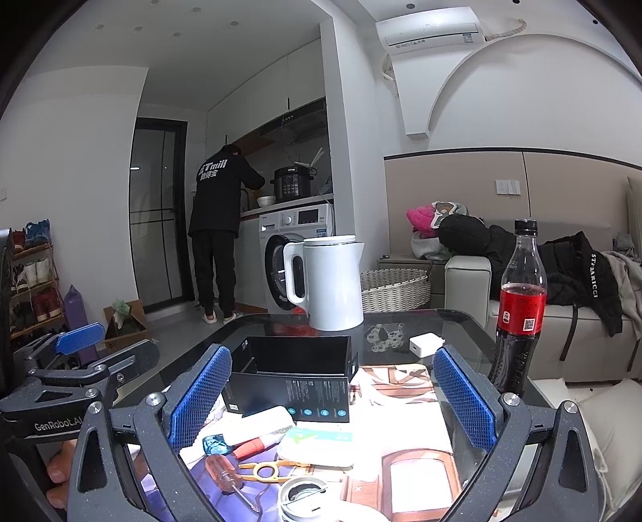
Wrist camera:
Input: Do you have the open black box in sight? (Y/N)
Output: Y
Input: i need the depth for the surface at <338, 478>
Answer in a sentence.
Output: The surface at <338, 478> sits 18.7 centimetres from the camera.
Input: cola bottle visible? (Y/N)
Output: Y
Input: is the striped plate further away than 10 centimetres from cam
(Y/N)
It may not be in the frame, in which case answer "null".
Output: null
